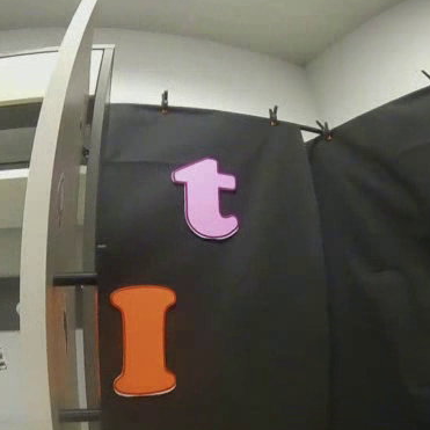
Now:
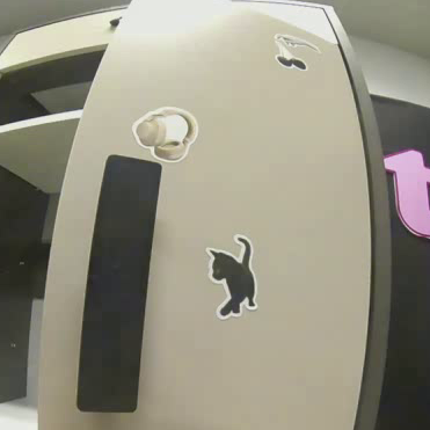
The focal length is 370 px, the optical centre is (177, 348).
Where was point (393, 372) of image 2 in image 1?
[190, 361]
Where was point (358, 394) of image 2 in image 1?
[83, 394]
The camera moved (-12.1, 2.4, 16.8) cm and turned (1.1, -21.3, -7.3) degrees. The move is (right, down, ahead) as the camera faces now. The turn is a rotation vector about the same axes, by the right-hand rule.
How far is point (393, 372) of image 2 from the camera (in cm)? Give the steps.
In image 1: (190, 361)
Lens distortion: too large to triangulate
Depth by eye ≈ 79.4 cm
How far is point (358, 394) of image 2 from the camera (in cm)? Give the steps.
In image 1: (83, 394)
Lens distortion: too large to triangulate
Depth by eye ≈ 31.2 cm
